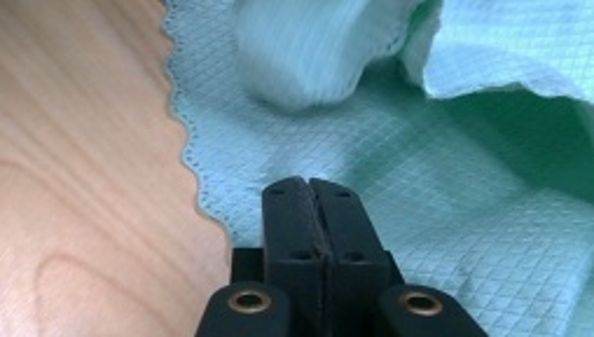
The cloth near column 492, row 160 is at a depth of 0.118 meters.
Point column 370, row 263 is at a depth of 0.076 meters.
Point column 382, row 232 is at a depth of 0.102 meters.
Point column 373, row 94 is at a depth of 0.136 meters.
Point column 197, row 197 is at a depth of 0.117 meters.
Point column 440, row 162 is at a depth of 0.113 meters.
